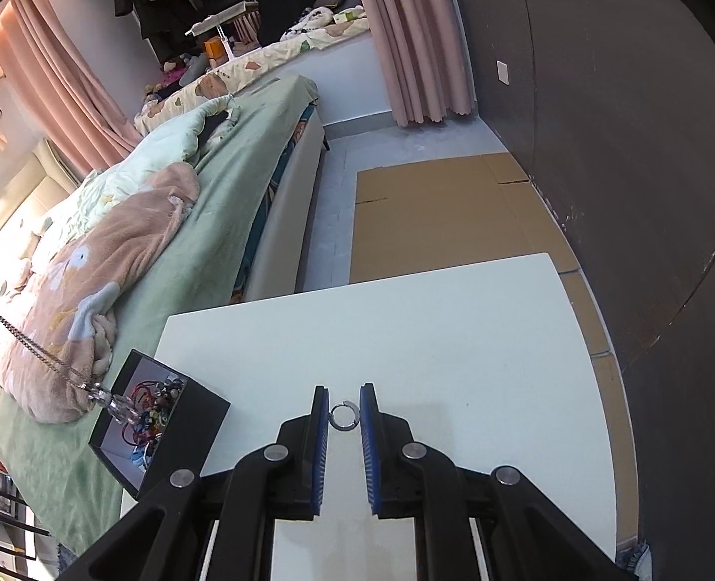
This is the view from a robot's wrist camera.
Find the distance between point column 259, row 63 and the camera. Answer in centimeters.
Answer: 123 cm.
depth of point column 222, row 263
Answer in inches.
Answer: 20 in.
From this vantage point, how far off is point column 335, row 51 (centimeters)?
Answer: 121 cm.
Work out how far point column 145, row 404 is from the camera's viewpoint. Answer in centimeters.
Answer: 22 cm.
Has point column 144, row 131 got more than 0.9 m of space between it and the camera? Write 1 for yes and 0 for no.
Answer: 1
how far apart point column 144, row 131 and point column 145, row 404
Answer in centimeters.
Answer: 203 cm.
